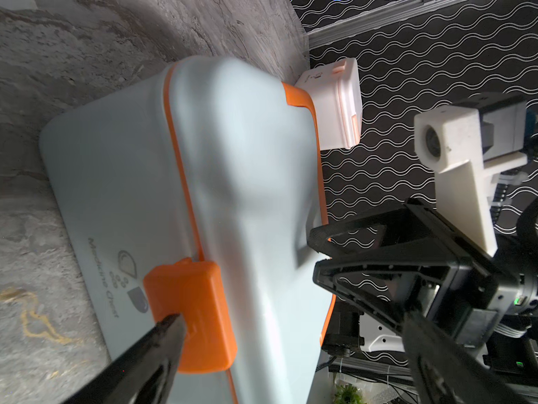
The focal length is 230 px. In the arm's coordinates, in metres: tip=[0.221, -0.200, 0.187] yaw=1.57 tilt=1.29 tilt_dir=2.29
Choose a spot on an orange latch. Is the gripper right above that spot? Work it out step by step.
Orange latch: pixel (192, 312)
Where the gripper would land: (223, 319)
Offset right in the picture: about -0.009 m
Offset up in the picture: about 0.004 m
Picture right, in the arm's axes = (cos(yaw), sin(yaw)) = (cos(1.57), sin(1.57)) = (0.001, 1.000)
Picture up, in the arm's axes = (-sin(yaw), cos(yaw)) = (-1.000, 0.001)
Move = offset right * picture right + offset up * picture up = -0.009 * (0.001, 1.000) + 0.004 * (-1.000, 0.001) = (-0.004, -0.009) m
Goal = tip + move = (0.221, -0.200) + (-0.004, -0.009) = (0.217, -0.209) m
Length of the move = sqrt((-0.004)^2 + (-0.009)^2) = 0.010 m
Lined up (within 0.02 m)? 0.010 < 0.02, so yes
